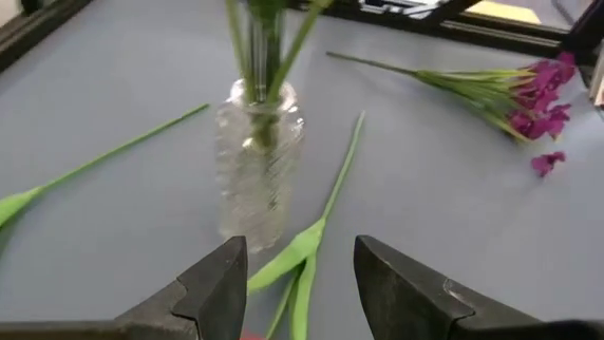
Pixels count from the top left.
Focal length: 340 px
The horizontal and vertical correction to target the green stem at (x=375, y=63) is 13.2 cm to the right and 6.3 cm up.
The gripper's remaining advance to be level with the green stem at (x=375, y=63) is 39.9 cm.
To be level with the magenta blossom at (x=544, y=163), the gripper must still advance 25.0 cm.
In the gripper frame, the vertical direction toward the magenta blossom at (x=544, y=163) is down.
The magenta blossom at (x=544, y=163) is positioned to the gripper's right.
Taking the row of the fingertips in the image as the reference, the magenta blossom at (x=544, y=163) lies above it.
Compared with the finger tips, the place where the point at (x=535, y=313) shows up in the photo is lower.
